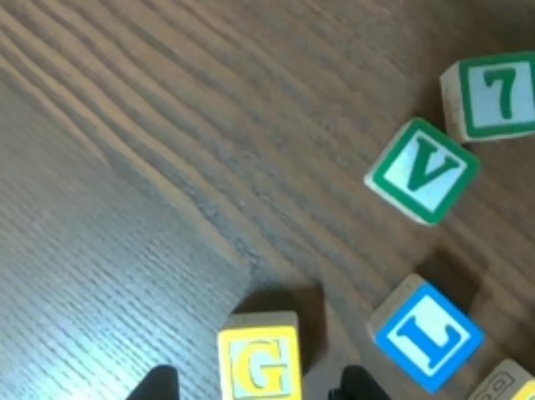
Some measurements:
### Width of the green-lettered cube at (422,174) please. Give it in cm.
3.2 cm

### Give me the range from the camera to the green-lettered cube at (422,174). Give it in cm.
23.6 cm

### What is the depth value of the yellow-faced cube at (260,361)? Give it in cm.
24.0 cm

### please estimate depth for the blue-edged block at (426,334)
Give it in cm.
23.5 cm

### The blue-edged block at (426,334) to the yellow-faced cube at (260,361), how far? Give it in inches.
2.5 in

